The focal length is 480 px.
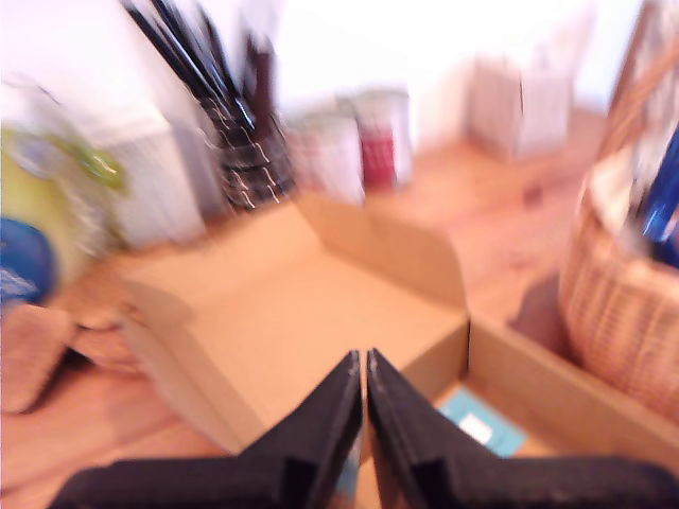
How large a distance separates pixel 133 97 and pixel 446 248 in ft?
1.340

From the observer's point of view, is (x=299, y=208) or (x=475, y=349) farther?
(x=299, y=208)

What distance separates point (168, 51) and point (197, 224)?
0.631ft

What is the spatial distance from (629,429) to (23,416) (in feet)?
1.514

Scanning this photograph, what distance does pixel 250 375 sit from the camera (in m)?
0.354

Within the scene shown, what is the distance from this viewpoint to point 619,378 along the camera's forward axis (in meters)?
0.345

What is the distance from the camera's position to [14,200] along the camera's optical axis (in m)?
0.432

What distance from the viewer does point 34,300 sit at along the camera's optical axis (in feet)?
1.577

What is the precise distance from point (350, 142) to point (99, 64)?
28.5 cm

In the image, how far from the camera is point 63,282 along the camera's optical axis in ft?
1.619

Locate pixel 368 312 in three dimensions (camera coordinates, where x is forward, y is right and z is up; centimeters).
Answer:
(39.3, 1.8, -4.3)

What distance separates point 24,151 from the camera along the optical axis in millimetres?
422

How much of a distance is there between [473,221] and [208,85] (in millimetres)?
341

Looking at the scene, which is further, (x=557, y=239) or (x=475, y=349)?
(x=557, y=239)

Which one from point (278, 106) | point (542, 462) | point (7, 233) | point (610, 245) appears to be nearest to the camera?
point (542, 462)

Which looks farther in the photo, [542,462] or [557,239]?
[557,239]

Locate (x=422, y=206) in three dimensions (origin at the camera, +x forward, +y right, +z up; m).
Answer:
(0.623, 0.099, 0.070)

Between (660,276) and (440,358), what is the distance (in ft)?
0.503

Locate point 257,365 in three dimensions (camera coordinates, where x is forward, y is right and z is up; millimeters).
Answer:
(362, -67, -79)

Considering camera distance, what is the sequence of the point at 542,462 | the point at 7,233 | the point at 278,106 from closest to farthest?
the point at 542,462
the point at 7,233
the point at 278,106

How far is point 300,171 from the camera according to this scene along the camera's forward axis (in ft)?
1.911

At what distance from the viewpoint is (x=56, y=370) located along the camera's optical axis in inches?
17.57

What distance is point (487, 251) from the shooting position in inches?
21.00
